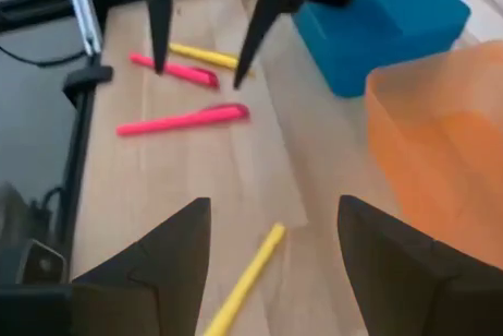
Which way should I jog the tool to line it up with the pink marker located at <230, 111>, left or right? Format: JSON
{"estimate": "left"}
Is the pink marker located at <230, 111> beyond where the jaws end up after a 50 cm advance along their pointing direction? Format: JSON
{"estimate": false}
